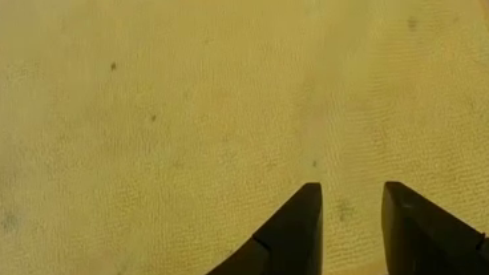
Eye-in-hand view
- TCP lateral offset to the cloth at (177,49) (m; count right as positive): -0.075
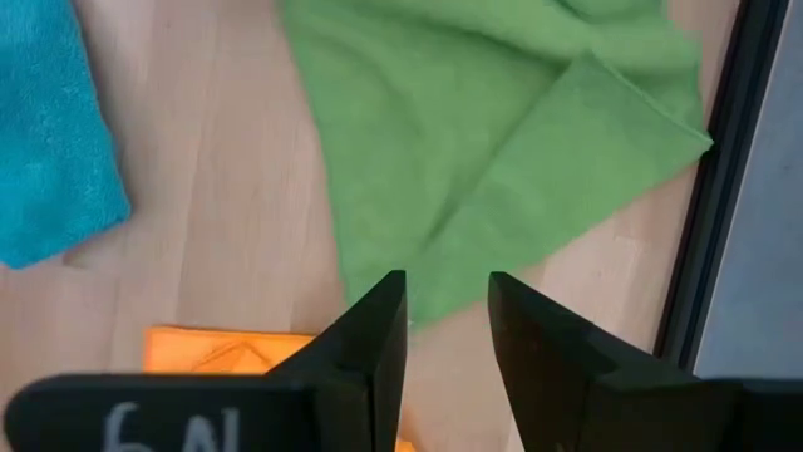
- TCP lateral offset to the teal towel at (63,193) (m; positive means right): -0.249
